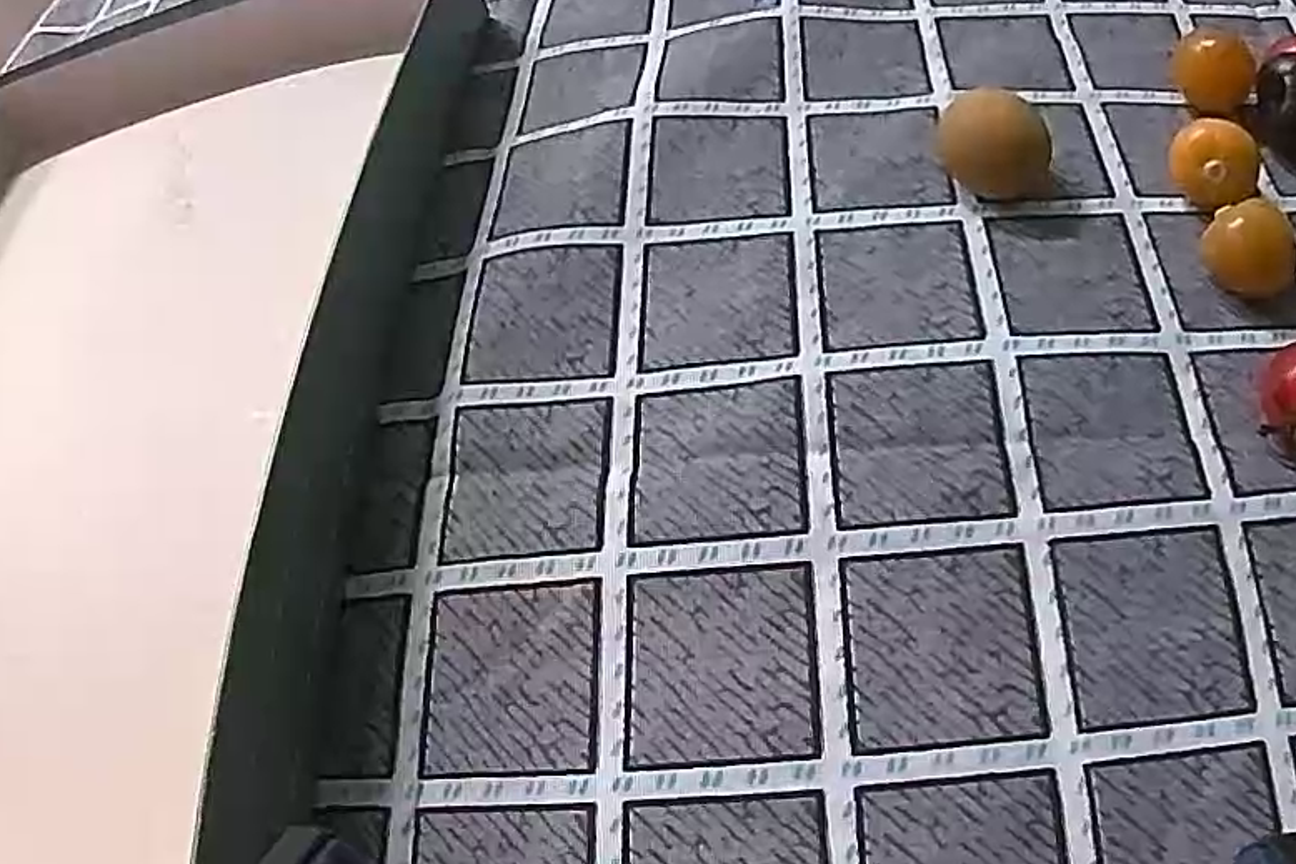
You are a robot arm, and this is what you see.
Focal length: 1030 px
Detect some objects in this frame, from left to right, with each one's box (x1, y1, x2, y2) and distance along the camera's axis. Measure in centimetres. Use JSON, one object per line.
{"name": "brown round fruit", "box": [935, 87, 1053, 200], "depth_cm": 21.7}
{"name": "brown round fruit", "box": [1169, 118, 1261, 213], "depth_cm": 21.3}
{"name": "brown round fruit", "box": [1173, 28, 1256, 117], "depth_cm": 23.2}

